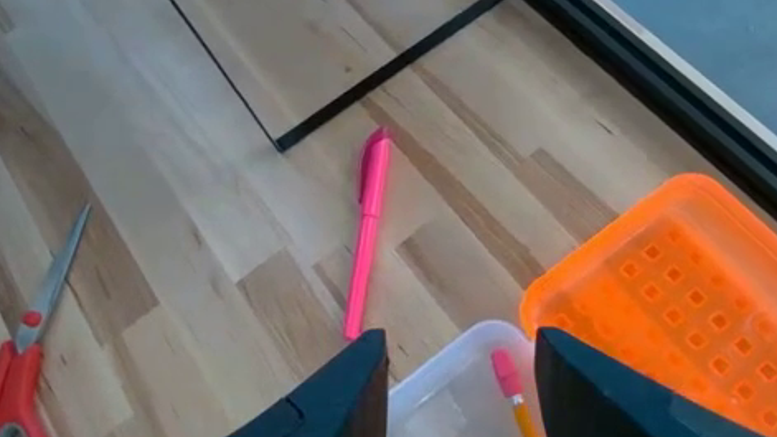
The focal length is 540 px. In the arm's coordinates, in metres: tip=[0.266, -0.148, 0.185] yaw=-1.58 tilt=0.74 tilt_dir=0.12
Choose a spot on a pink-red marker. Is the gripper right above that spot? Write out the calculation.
Pink-red marker: pixel (365, 231)
Where the gripper would land: (481, 427)
Gap right in the image ≈ -0.066 m
Gap up in the image ≈ 0.114 m
Image right, in the arm's axes = (cos(yaw), sin(yaw)) = (cos(-1.58), sin(-1.58)) = (-0.009, -1.000)
Image up, in the arm's axes = (-sin(yaw), cos(yaw)) = (1.000, -0.009)
Move = gap right × image right + gap up × image up = -0.066 × (-0.009, -1.000) + 0.114 × (1.000, -0.009) = (0.115, 0.065) m
Goal = tip + move = (0.266, -0.148) + (0.115, 0.065) = (0.381, -0.083) m
Distance to move = √(0.115² + 0.065²) = 0.132 m
Lined up (within 0.02 m)? 0.132 ≥ 0.02, so no
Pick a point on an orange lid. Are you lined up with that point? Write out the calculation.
Orange lid: pixel (706, 305)
Where the gripper would land: (481, 427)
Gap right in the image ≈ 0.128 m
Gap up in the image ≈ 0.064 m
Image right, in the arm's axes = (cos(yaw), sin(yaw)) = (cos(-1.58), sin(-1.58)) = (-0.009, -1.000)
Image up, in the arm's axes = (-sin(yaw), cos(yaw)) = (1.000, -0.009)
Move = gap right × image right + gap up × image up = 0.128 × (-0.009, -1.000) + 0.064 × (1.000, -0.009) = (0.063, -0.129) m
Goal = tip + move = (0.266, -0.148) + (0.063, -0.129) = (0.329, -0.277) m
Distance to move = √(0.063² + (-0.129)²) = 0.144 m
Lined up (within 0.02 m)? 0.144 ≥ 0.02, so no
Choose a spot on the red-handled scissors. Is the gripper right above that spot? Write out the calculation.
Red-handled scissors: pixel (4, 371)
Where the gripper would land: (481, 427)
Gap right in the image ≈ -0.283 m
Gap up in the image ≈ 0.030 m
Image right, in the arm's axes = (cos(yaw), sin(yaw)) = (cos(-1.58), sin(-1.58)) = (-0.009, -1.000)
Image up, in the arm's axes = (-sin(yaw), cos(yaw)) = (1.000, -0.009)
Move = gap right × image right + gap up × image up = -0.283 × (-0.009, -1.000) + 0.030 × (1.000, -0.009) = (0.033, 0.283) m
Goal = tip + move = (0.266, -0.148) + (0.033, 0.283) = (0.299, 0.135) m
Distance to move = √(0.033² + 0.283²) = 0.285 m
Lined up (within 0.02 m)? 0.285 ≥ 0.02, so no
